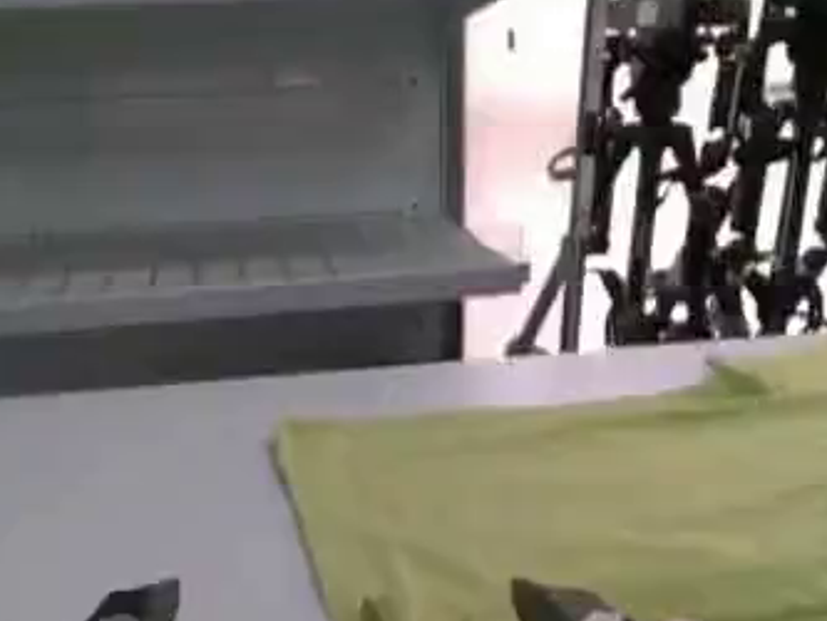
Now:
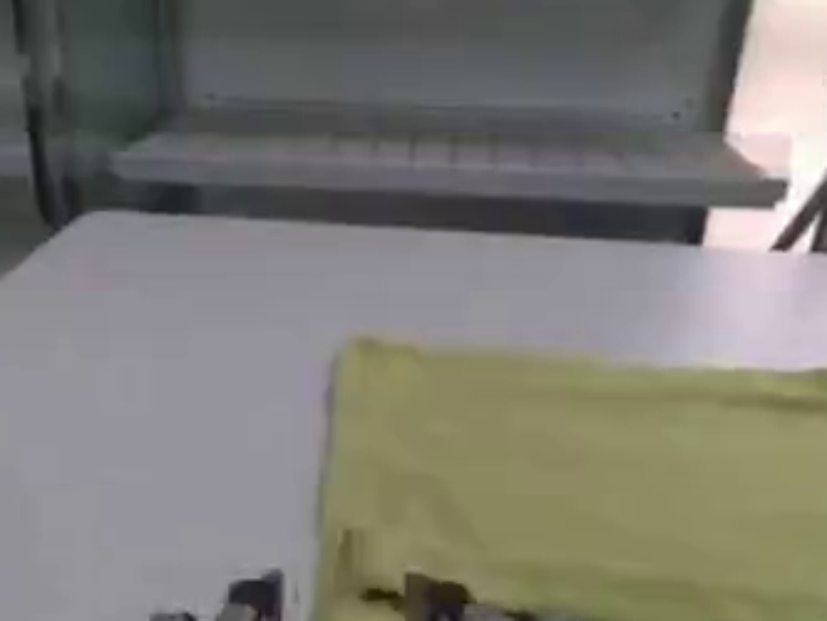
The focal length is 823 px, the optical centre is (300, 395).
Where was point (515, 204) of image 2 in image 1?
[276, 314]
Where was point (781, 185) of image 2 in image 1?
[523, 268]
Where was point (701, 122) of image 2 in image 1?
[439, 212]
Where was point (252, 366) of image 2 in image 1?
out of view
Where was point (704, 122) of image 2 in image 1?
[441, 211]
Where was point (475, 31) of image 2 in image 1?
[205, 144]
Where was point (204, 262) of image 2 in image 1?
out of view
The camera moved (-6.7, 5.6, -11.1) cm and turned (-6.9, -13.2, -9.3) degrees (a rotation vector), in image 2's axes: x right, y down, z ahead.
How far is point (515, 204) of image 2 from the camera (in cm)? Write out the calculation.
Match in image 1: (276, 314)
Lens distortion: small
Without the rotation = (276, 314) rotated by (6.9, 13.2, 9.3) degrees = (491, 222)
Parallax in x = 491 - 515 = -24 px
Pixels from centre = 491 - 300 = 191 px
Depth = (focal length * move right - pixels from centre * move ahead) / parallax = (823 * (-6.7) - 191 * (-11.1)) / (-24) = (-5514.1 - (-2120.1)) / (-24) = -3394 / (-24) = 141.4 cm
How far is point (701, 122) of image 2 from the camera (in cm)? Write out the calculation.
Match in image 1: (439, 212)
Lens distortion: small
Without the rotation = (439, 212) rotated by (6.9, 13.2, 9.3) degrees = (695, 131)
Parallax in y = 131 - 122 = 9 px, too small to triangulate
Estimated depth: about 135.2 cm
